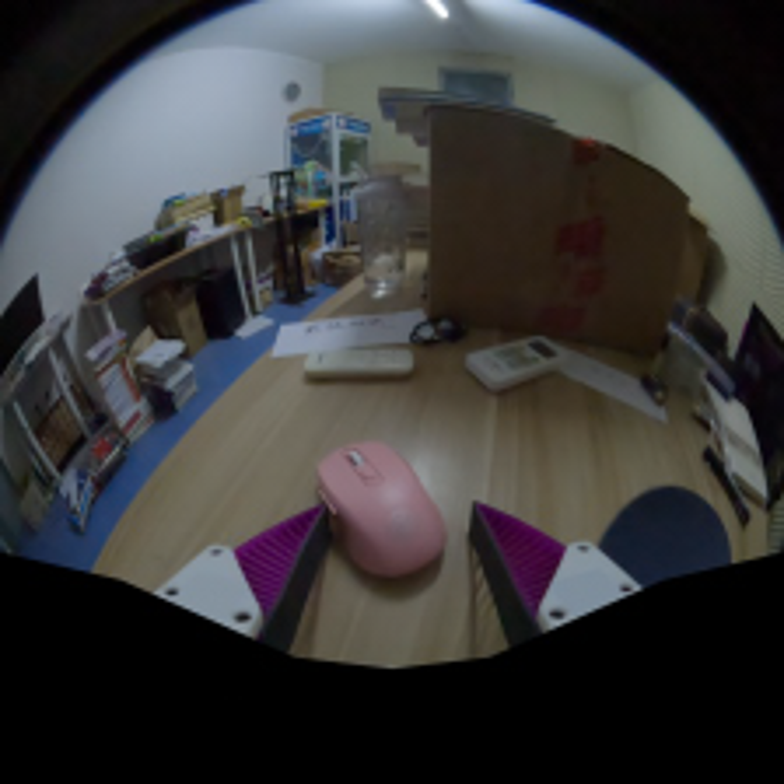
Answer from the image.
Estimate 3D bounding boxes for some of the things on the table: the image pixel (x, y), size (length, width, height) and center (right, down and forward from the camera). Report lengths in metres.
pink computer mouse: [390, 523]; [0.088, 0.058, 0.041]; [-0.009, 0.076, 0.183] m

